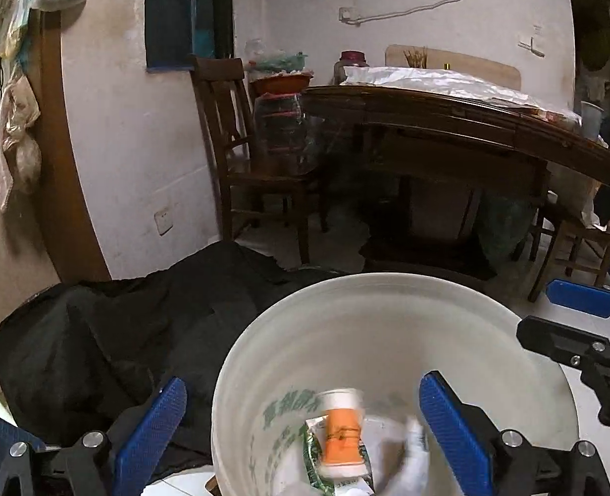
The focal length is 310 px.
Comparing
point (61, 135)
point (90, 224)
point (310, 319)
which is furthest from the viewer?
point (90, 224)

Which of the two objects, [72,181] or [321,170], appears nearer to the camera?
[72,181]

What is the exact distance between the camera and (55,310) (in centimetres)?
53.9

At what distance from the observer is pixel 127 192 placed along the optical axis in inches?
33.32

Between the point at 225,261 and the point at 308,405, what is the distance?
793mm

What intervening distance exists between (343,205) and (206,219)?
0.700m

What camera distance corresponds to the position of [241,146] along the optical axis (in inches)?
55.13

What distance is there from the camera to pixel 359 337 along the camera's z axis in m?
0.267

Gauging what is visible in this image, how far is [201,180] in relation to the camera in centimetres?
123.6

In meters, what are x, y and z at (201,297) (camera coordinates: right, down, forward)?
(-0.310, 0.143, 0.862)

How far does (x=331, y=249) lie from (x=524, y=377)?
120.2 centimetres

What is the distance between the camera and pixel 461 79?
0.886 m

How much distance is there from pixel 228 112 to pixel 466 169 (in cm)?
106.7

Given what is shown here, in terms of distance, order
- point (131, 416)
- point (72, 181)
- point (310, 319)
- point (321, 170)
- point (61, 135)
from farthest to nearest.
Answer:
point (321, 170), point (72, 181), point (61, 135), point (310, 319), point (131, 416)

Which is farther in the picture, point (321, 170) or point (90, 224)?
point (321, 170)

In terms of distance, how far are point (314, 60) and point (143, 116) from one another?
3.408ft

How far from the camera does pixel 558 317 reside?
3.057 feet

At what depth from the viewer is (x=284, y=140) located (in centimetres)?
151.1

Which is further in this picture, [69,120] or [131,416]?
[69,120]

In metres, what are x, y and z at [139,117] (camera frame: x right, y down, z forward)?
(-0.540, -0.453, 0.839)

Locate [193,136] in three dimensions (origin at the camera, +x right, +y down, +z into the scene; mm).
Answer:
(-453, -472, 1136)

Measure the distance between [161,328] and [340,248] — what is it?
0.875m

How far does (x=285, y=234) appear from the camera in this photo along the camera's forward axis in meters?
1.539
